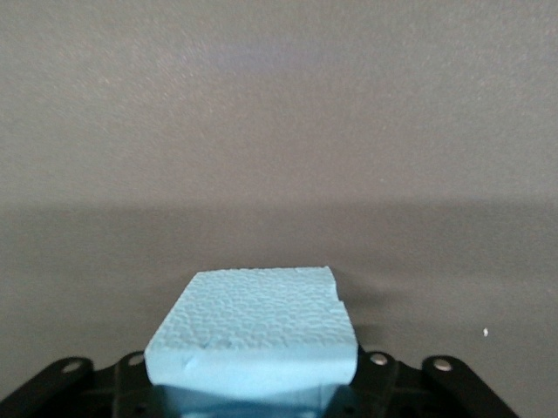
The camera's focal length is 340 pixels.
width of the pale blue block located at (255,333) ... 6.0 cm.
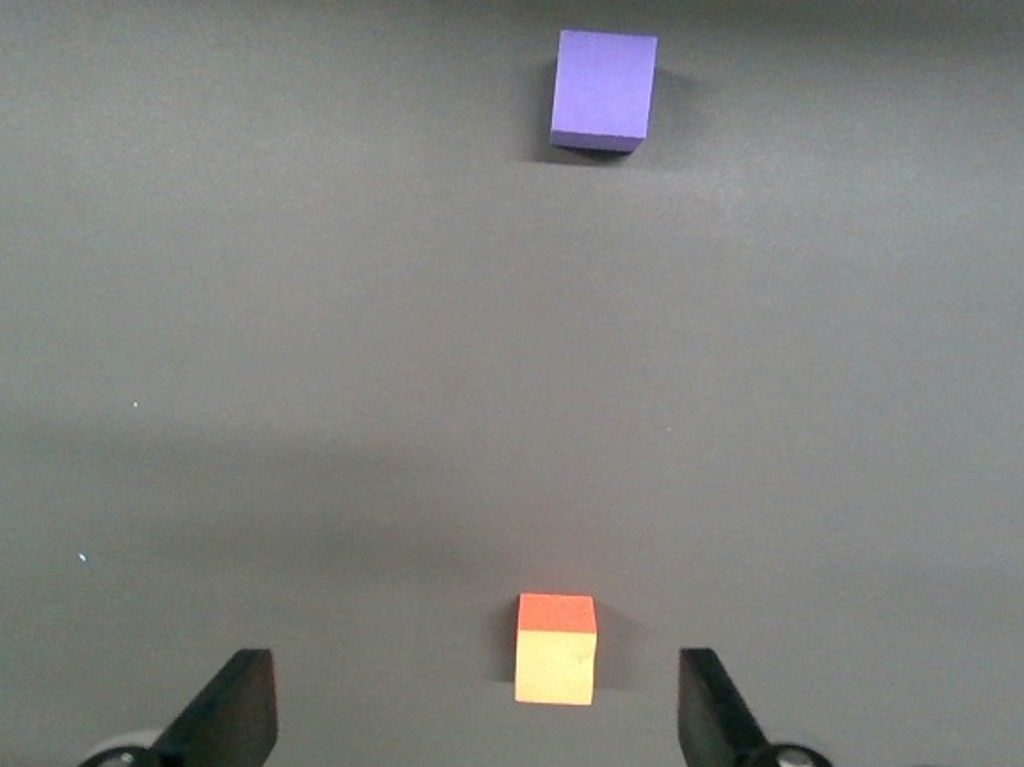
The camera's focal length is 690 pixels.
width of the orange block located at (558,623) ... 5.8 cm.
